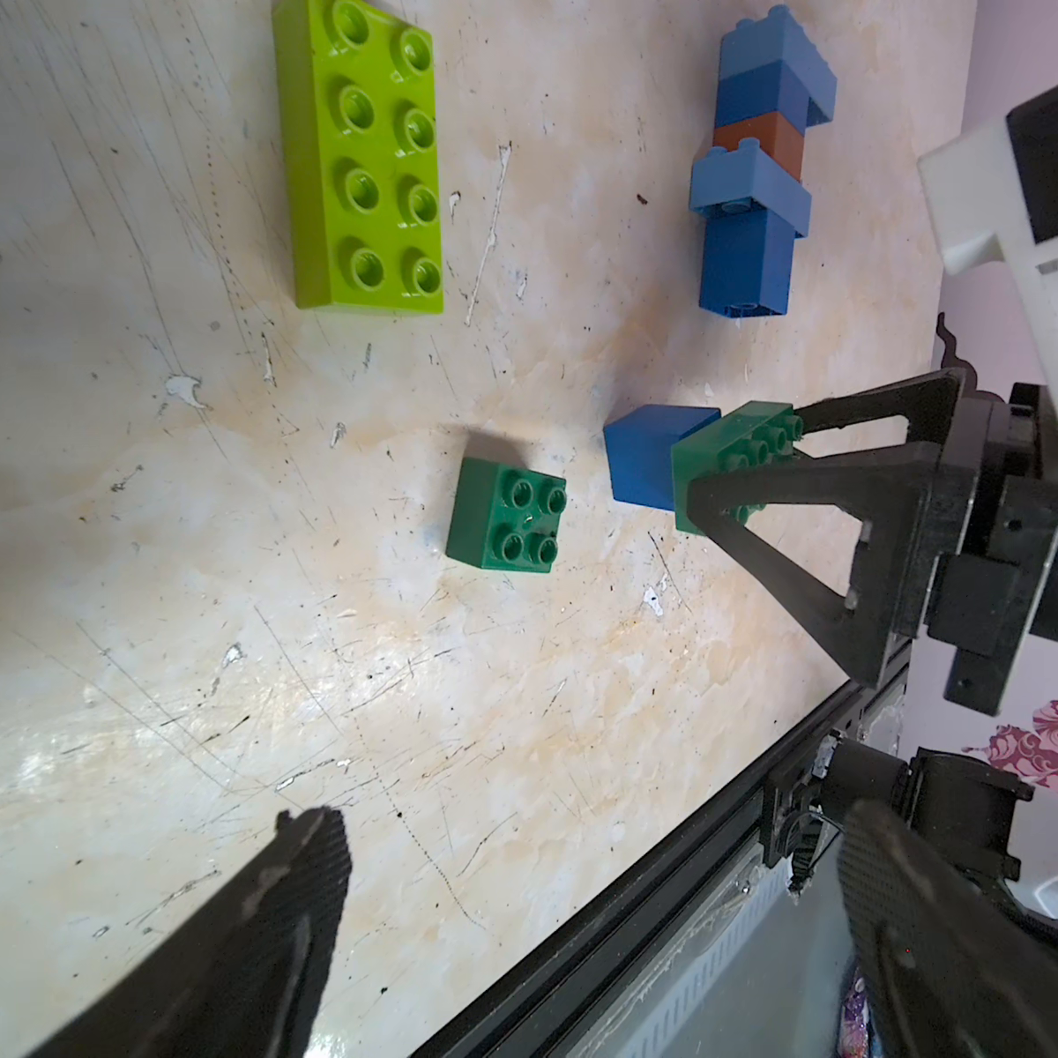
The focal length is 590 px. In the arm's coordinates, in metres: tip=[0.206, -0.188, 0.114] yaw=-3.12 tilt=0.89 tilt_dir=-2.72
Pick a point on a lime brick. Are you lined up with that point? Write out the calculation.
Lime brick: pixel (353, 60)
Where the gripper would land if lowered straight down: (305, 662)
Error right in the image ≈ 0.012 m
Error up in the image ≈ 0.137 m
Image right, in the arm's axes = (cos(yaw), sin(yaw)) = (cos(-3.12), sin(-3.12)) = (-1.000, -0.022)
Image up, in the arm's axes = (-sin(yaw), cos(yaw)) = (0.022, -1.000)
Move = error right × image right + error up × image up = 0.012 × (-1.000, -0.022) + 0.137 × (0.022, -1.000) = (-0.009, -0.137) m
New position = tip + move = (0.206, -0.188) + (-0.009, -0.137) = (0.197, -0.325) m
Length of the move = √((-0.009)² + (-0.137)²) = 0.137 m
Lined up (within 0.02 m)? 0.137 ≥ 0.02, so no
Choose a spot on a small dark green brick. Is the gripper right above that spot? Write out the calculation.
Small dark green brick: pixel (506, 512)
Where the gripper would land if lowered straight down: (305, 662)
Error right in the image ≈ 0.057 m
Error up in the image ≈ 0.034 m
Image right, in the arm's axes = (cos(yaw), sin(yaw)) = (cos(-3.12), sin(-3.12)) = (-1.000, -0.022)
Image up, in the arm's axes = (-sin(yaw), cos(yaw)) = (0.022, -1.000)
Move = error right × image right + error up × image up = 0.057 × (-1.000, -0.022) + 0.034 × (0.022, -1.000) = (-0.056, -0.035) m
New position = tip + move = (0.206, -0.188) + (-0.056, -0.035) = (0.150, -0.223) m
Length of the move = √((-0.056)² + (-0.035)²) = 0.066 m
Lined up (within 0.02 m)? 0.066 ≥ 0.02, so no
